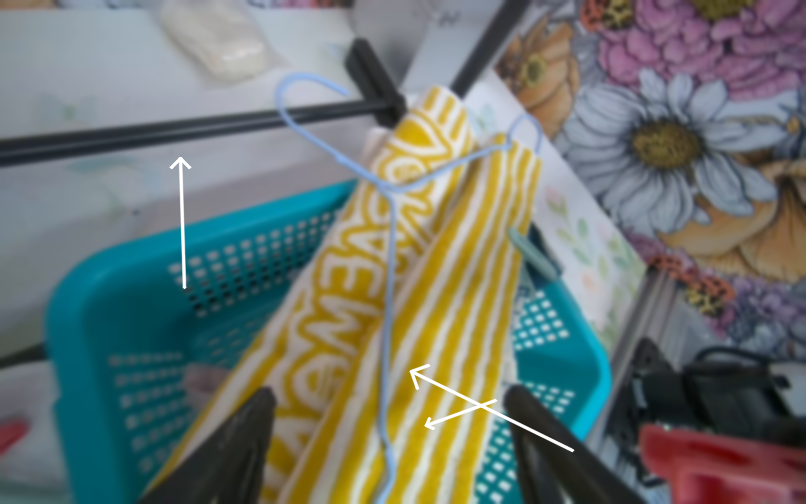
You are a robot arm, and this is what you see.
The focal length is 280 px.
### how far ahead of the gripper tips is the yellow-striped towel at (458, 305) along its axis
About 81 mm

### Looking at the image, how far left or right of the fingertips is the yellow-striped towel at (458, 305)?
41 mm to the right

